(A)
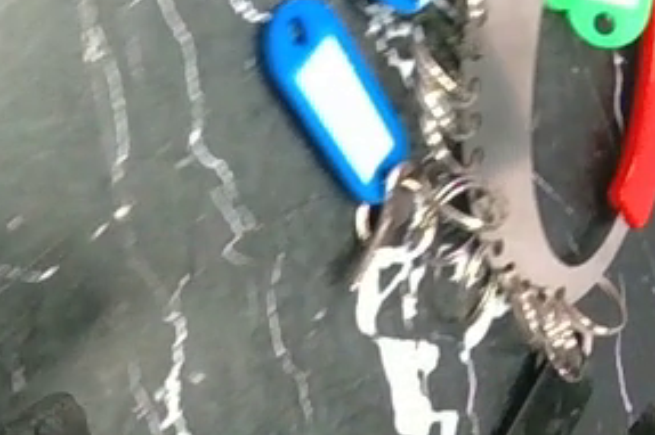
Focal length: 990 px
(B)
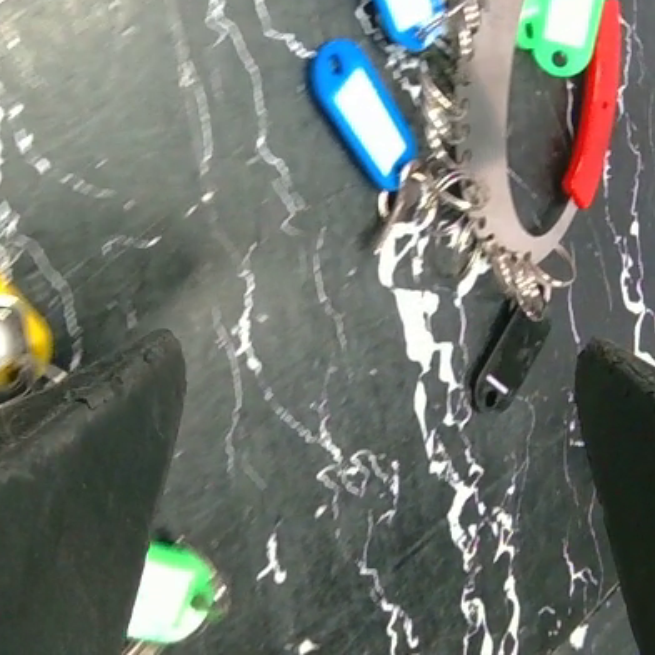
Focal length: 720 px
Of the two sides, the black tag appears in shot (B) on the right.
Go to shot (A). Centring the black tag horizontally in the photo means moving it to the left.
